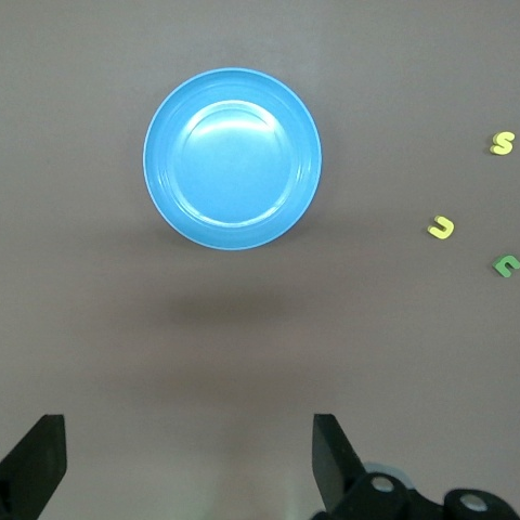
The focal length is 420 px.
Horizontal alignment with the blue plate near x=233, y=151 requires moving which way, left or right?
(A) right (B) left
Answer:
(A) right
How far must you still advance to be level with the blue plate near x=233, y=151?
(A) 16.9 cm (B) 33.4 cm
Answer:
(B) 33.4 cm
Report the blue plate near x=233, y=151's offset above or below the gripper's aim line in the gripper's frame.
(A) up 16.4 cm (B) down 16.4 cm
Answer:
(A) up 16.4 cm
